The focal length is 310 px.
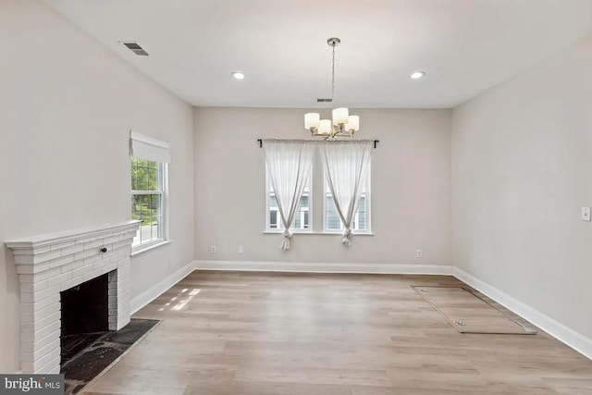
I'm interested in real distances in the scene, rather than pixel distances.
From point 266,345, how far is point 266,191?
2985 mm

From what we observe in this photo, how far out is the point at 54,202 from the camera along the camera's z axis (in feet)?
8.12

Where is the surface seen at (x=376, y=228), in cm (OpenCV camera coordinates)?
(141, 53, 541)

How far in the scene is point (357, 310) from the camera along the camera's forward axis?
376cm

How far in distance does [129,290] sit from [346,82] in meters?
3.58

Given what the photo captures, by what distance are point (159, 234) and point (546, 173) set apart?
4.79 metres

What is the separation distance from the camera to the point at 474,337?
3.09 m

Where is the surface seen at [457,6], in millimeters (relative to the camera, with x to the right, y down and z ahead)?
(1233, -1455, 2379)

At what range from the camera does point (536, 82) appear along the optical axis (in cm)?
342

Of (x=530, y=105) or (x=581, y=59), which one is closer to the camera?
(x=581, y=59)

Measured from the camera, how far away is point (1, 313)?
6.73ft

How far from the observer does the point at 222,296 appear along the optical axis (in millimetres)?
4211

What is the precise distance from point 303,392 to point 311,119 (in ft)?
7.79

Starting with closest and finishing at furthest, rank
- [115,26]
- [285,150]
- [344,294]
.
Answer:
[115,26], [344,294], [285,150]

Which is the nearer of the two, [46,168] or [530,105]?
[46,168]

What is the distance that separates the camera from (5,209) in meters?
2.08

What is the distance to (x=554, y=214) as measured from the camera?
125 inches

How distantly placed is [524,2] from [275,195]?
3998mm

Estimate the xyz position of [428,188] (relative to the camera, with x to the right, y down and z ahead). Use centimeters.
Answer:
(229, -16, 538)

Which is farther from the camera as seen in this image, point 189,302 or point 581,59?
point 189,302

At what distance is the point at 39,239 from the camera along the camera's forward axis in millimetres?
2201

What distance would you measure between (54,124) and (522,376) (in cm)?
422

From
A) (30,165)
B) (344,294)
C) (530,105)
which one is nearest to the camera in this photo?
(30,165)
